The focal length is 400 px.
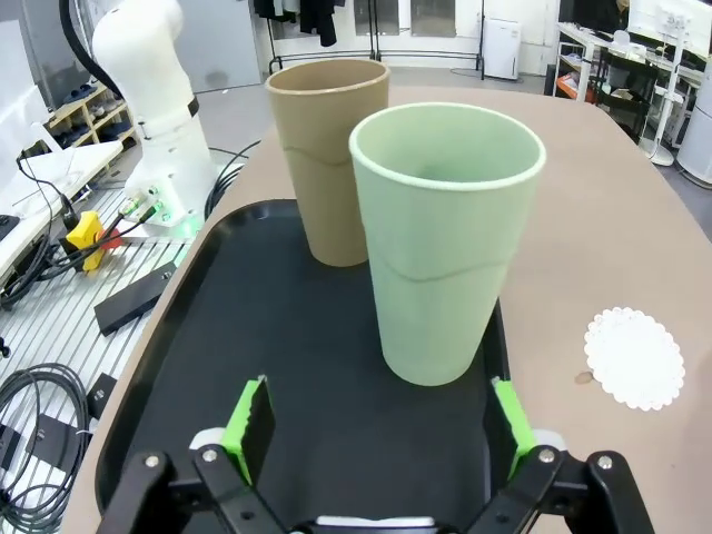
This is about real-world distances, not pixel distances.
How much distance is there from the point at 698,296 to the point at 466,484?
0.991 feet

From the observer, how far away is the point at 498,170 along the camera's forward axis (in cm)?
19.2

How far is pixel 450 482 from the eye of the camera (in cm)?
20.8

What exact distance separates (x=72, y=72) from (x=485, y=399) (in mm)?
3815

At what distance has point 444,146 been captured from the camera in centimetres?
20.3

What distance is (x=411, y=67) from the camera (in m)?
3.665

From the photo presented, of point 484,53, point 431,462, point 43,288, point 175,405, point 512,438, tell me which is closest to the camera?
point 512,438

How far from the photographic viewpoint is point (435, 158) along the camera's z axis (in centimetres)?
20.8

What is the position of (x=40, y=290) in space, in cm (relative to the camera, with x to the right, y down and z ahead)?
(-59.1, 2.1, 57.6)

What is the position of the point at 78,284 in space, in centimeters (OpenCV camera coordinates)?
(-48.9, 0.8, 57.9)

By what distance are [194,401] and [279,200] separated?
223 millimetres

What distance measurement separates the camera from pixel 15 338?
49.3cm

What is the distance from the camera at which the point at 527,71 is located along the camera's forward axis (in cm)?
345.0

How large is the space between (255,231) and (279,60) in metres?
4.034

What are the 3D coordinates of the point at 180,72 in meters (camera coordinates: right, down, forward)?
(-0.273, -0.319, 0.516)

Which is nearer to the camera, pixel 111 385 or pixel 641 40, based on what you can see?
pixel 111 385

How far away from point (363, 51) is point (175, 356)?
4.050 metres

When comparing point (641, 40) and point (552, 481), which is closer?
point (552, 481)

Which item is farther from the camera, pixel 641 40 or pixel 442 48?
pixel 442 48

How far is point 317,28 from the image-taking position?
3226 mm

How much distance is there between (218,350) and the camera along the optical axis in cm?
28.8

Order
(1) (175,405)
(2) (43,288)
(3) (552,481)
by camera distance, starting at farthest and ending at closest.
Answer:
(2) (43,288)
(1) (175,405)
(3) (552,481)

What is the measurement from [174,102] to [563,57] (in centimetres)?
309.7
